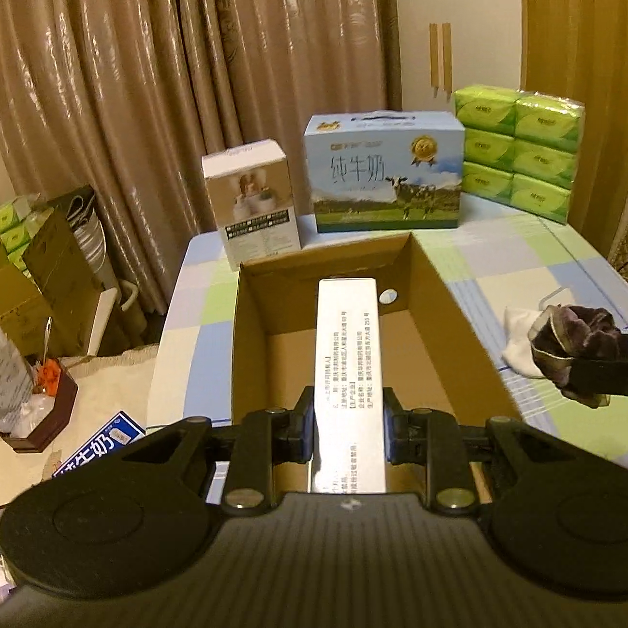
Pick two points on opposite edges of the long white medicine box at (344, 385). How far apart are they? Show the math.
Actual span ≈ 2.6 cm
Opposite edges: (314, 385), (382, 385)
Span in the image = 382 - 314 = 68 px
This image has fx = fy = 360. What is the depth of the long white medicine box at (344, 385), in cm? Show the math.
Depth = focal length * actual span / span in the image = 360 * 2.6 / 68 = 13.8 cm
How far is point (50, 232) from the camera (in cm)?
84.1
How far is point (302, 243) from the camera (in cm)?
66.0
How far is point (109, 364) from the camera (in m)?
0.818
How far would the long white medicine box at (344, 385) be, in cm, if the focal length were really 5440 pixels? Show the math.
Depth = focal length * actual span / span in the image = 5440 * 2.6 / 68 = 208.0 cm
